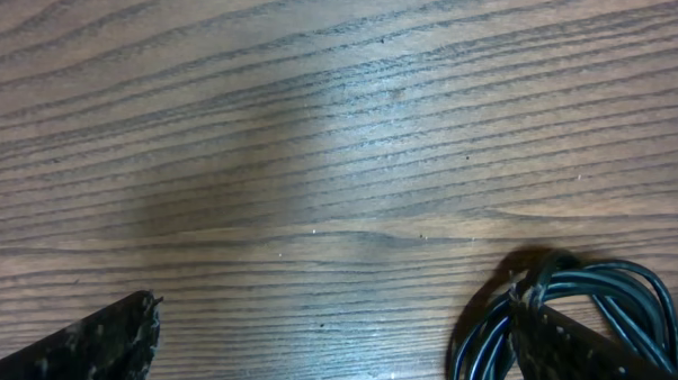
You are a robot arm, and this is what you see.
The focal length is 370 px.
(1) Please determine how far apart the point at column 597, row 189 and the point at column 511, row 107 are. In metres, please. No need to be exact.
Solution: 0.06 metres
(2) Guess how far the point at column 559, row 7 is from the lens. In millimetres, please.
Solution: I'd say 169 millimetres.
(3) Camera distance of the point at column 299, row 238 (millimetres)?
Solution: That's 174 millimetres.
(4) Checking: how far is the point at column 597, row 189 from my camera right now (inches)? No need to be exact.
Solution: Around 7 inches.
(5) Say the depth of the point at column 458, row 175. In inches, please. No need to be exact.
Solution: 7 inches from the camera.
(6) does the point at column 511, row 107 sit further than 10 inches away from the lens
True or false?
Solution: False
